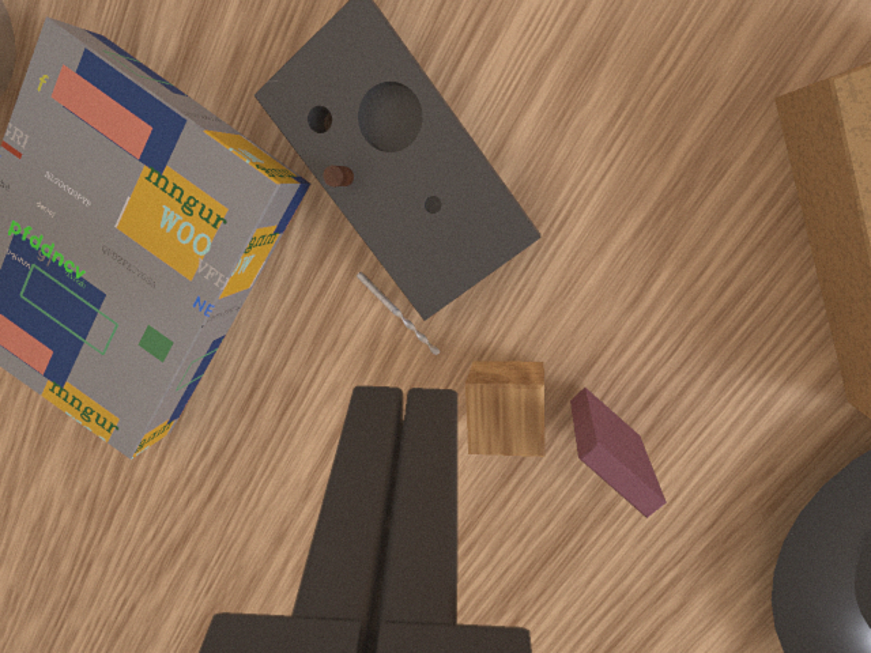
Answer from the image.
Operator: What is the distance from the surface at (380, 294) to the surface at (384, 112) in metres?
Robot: 0.076 metres
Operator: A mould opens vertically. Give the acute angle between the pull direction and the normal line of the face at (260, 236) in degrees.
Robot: 89 deg
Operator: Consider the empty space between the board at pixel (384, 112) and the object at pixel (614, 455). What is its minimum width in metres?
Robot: 0.066 metres
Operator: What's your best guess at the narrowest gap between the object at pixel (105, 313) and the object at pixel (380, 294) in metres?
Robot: 0.038 metres
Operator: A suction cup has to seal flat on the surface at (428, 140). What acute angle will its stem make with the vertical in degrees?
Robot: 0 deg
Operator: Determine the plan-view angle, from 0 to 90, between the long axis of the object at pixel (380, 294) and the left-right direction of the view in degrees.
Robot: 44 deg
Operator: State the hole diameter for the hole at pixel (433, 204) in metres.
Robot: 0.007 metres
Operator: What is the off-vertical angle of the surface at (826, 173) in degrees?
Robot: 0 deg
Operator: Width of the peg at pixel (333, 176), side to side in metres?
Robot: 0.008 metres
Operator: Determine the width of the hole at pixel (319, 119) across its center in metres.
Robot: 0.010 metres
